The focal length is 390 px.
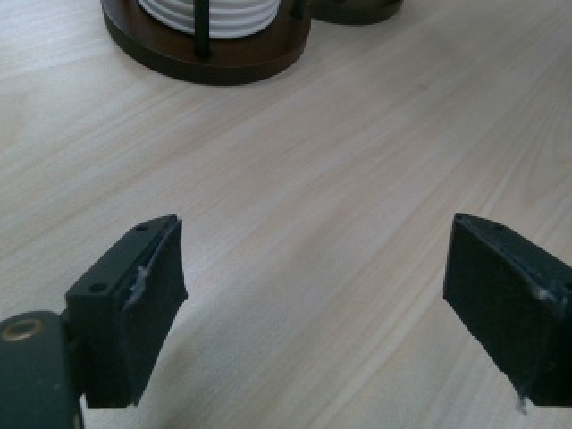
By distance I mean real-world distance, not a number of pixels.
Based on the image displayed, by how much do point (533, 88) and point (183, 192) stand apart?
0.231 meters

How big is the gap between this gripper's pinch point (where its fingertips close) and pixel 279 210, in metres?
0.044

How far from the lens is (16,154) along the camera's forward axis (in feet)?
0.467

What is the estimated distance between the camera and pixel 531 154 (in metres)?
0.212

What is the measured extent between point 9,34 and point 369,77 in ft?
0.580

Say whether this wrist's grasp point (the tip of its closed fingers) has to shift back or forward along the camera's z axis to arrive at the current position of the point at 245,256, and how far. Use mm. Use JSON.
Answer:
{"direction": "forward", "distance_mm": 28}

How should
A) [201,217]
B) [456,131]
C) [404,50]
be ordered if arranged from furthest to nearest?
[404,50] → [456,131] → [201,217]

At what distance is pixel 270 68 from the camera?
0.191 m

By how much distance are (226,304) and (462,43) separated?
0.234 meters

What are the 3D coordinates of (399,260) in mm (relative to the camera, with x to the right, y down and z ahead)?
(45, 18, 156)

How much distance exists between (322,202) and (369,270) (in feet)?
0.110

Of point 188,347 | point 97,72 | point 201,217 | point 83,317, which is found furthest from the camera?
point 97,72

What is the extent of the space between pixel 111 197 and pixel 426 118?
0.523 ft

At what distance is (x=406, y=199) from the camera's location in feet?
0.570

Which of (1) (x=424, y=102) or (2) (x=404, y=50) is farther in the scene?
(2) (x=404, y=50)

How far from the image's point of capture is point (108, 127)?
0.518ft

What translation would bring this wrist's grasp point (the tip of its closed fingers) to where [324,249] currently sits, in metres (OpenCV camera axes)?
(0.008, 0.006, 0.037)

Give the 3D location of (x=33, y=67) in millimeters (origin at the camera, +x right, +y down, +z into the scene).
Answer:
(-111, -64, 166)

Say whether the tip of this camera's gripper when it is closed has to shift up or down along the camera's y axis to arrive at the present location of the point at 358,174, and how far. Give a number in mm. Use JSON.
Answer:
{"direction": "up", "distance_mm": 26}

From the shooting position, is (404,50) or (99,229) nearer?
(99,229)

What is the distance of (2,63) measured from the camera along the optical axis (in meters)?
0.163

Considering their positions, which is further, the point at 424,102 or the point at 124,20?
the point at 424,102

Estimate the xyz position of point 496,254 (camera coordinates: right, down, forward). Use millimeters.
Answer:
(38, 7, 72)

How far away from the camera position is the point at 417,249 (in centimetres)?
16.1

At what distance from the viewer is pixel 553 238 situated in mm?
182

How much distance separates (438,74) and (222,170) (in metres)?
0.153

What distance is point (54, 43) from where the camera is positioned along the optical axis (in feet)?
0.576
